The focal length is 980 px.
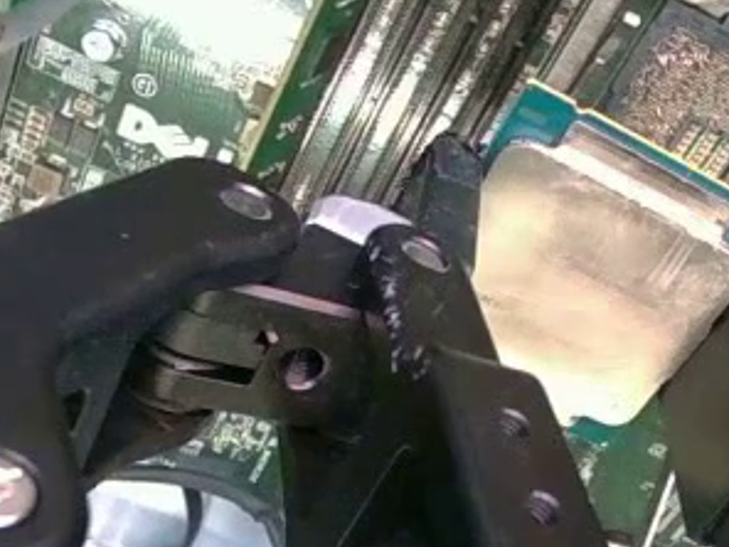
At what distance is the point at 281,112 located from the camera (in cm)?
18.5

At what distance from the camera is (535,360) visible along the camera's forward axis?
0.151 metres

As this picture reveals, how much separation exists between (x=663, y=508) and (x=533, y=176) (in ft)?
0.520

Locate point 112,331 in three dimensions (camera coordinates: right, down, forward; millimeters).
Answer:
(-21, 5, 87)

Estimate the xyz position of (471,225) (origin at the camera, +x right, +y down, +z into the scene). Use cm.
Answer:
(1.4, -0.6, 12.7)

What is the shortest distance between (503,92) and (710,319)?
0.079 meters

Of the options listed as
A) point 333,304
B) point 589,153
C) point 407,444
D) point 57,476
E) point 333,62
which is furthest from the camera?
point 333,62

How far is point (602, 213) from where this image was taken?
0.447 feet

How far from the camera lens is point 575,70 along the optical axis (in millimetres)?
199

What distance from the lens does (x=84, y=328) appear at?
8.3 cm

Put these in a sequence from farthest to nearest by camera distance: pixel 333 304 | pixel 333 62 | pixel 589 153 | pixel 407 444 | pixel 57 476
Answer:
pixel 333 62
pixel 589 153
pixel 333 304
pixel 407 444
pixel 57 476

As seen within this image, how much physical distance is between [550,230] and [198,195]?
5.5 cm

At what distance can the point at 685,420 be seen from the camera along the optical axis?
5.52 inches

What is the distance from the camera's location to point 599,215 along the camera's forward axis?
13.6 cm

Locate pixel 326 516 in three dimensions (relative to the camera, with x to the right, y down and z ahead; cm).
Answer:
(-0.4, 2.5, 10.0)

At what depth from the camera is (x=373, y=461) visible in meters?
0.094

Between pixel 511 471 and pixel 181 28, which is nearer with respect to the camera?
pixel 511 471

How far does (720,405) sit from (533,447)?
6.2 cm

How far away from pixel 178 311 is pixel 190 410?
0.010m

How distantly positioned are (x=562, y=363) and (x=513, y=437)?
0.231 feet

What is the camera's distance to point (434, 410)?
0.278 ft

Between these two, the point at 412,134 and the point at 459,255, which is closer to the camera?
the point at 459,255

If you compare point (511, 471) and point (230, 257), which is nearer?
point (511, 471)
